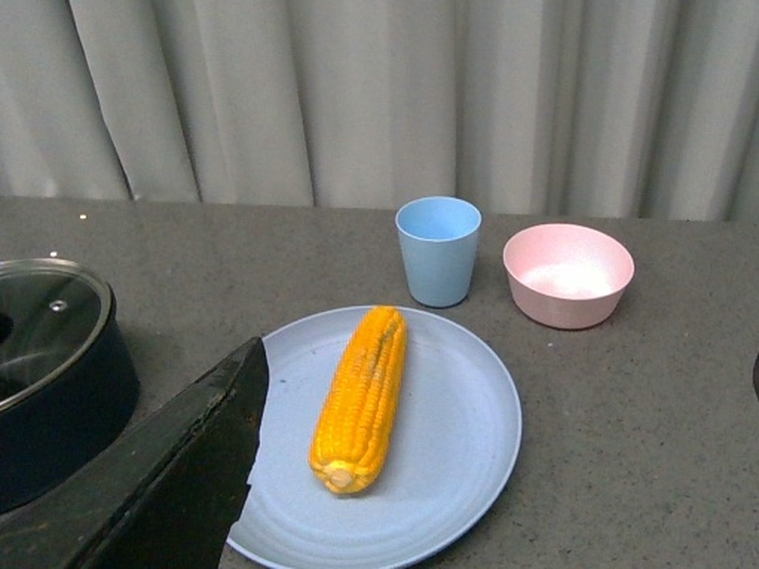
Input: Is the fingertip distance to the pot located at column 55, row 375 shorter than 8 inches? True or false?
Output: False
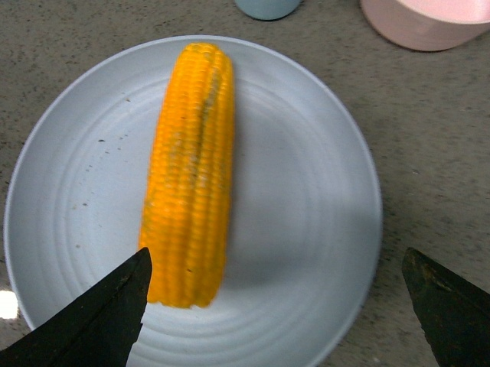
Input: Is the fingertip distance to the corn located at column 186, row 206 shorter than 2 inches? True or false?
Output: False
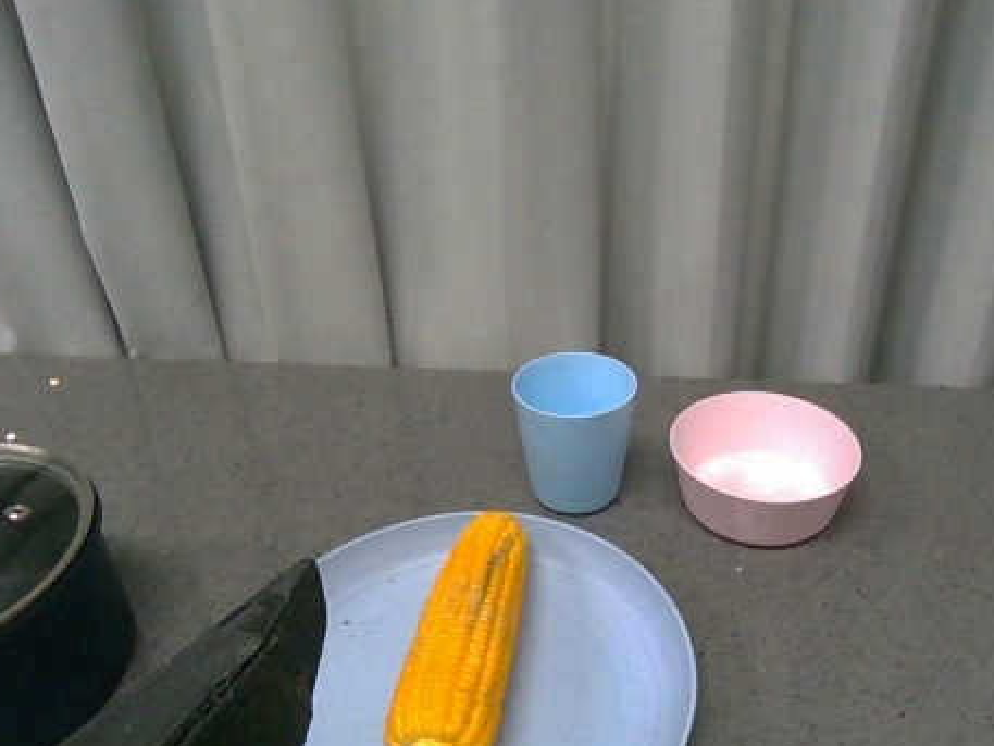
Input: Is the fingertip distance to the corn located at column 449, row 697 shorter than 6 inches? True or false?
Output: False
